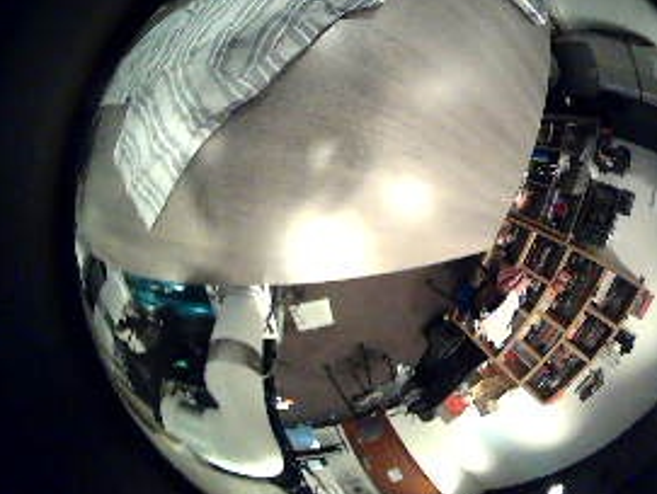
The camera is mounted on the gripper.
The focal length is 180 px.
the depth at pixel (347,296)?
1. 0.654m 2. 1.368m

2

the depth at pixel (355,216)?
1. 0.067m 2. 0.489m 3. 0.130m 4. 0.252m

4

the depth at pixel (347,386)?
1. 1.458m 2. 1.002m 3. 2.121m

3

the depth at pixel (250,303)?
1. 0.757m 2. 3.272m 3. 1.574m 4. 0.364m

4

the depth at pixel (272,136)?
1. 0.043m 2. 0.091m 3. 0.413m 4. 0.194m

4

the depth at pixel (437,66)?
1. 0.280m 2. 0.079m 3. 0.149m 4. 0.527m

3

